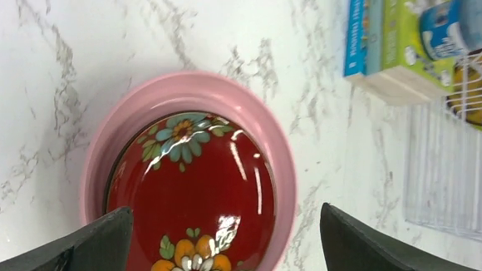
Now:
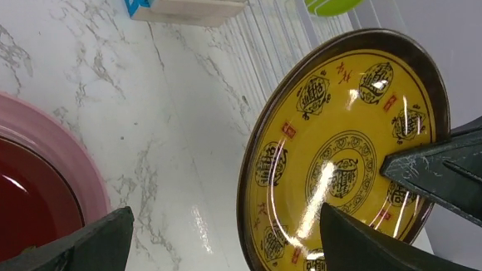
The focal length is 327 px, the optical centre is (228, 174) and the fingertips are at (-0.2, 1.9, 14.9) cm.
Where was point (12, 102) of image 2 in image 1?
[262, 110]
